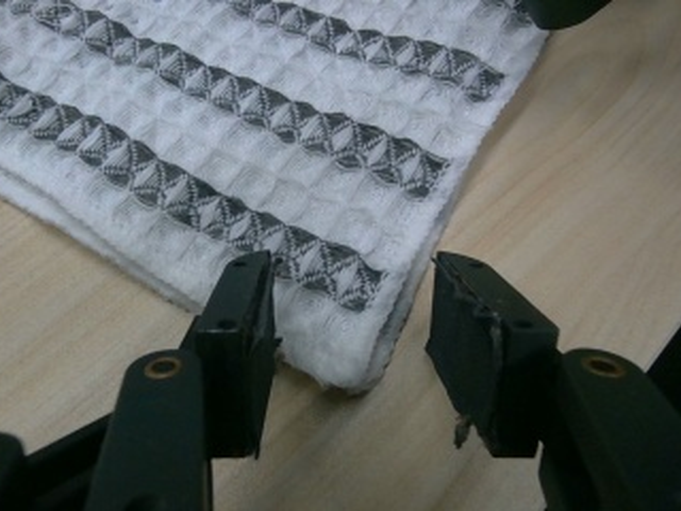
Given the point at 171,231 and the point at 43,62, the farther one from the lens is the point at 43,62.
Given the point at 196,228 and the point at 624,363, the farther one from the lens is the point at 196,228.
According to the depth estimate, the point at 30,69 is 13.8 centimetres from the camera.
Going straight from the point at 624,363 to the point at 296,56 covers 11.9 centimetres.
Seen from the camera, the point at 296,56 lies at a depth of 14.1 centimetres.
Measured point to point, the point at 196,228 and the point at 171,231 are 0.6 centimetres apart.
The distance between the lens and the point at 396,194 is 12.1 centimetres.
